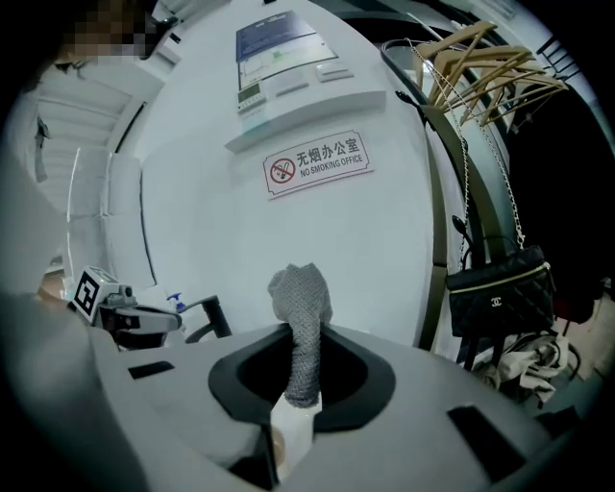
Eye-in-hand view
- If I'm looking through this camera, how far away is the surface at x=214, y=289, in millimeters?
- 401 millimeters.
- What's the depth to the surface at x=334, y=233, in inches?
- 12.5 inches.
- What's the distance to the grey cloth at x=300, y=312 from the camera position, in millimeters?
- 87 millimeters.
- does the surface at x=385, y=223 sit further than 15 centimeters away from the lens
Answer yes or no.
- Yes.
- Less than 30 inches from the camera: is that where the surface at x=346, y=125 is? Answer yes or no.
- Yes.
